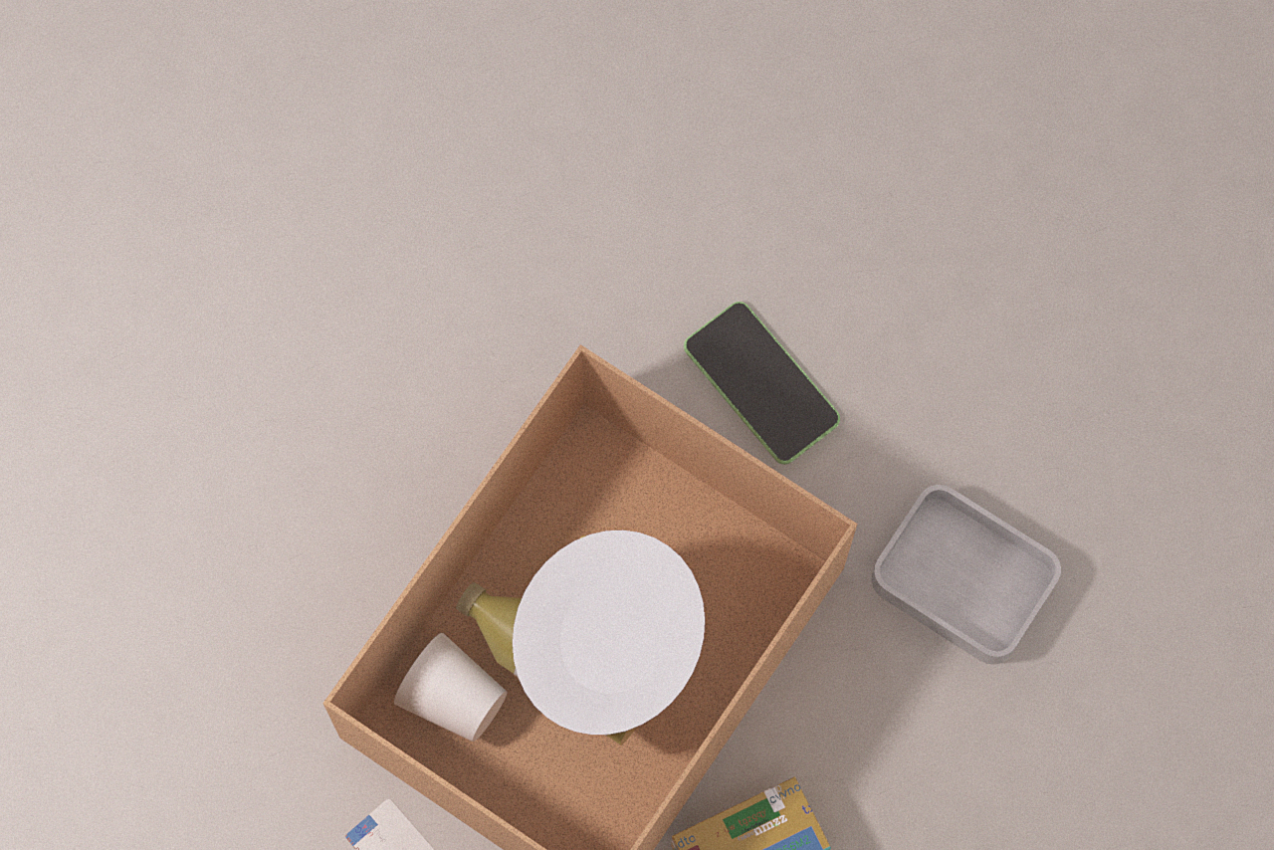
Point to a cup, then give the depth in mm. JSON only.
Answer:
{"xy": [450, 690], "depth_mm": 2714}

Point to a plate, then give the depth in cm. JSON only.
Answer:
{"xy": [608, 632], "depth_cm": 267.8}

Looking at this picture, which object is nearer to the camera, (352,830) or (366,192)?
(352,830)

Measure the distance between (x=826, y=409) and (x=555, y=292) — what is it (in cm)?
28.8

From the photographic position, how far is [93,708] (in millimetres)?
2785

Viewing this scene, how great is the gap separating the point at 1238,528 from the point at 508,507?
2.283ft

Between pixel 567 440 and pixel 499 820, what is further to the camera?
pixel 567 440

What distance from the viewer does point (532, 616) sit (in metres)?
2.70

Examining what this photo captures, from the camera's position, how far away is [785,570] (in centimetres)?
282.2

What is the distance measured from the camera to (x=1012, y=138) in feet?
9.68

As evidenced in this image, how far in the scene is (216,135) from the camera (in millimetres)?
2947

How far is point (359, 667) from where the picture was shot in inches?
104.10

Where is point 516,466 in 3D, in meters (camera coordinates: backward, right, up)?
(-2.748, -0.111, -0.038)

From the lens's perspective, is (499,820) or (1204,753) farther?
(1204,753)

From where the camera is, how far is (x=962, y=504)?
2.82 meters

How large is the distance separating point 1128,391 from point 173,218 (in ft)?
3.10

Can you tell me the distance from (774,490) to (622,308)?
28.8cm

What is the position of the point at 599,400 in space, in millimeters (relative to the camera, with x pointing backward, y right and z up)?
(-2821, -35, 23)

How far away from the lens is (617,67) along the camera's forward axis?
9.744 feet
